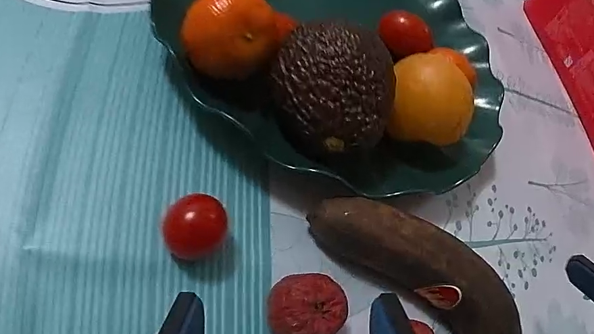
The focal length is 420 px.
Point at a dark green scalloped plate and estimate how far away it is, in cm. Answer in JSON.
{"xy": [480, 139], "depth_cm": 24.1}
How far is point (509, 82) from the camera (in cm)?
32.1
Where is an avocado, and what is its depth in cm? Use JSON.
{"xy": [330, 88], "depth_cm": 17.0}
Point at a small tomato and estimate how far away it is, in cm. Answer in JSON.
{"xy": [405, 30], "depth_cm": 24.0}
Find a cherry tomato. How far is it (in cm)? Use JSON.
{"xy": [194, 226], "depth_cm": 16.0}
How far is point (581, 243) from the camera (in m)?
0.278
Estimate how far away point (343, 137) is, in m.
0.175
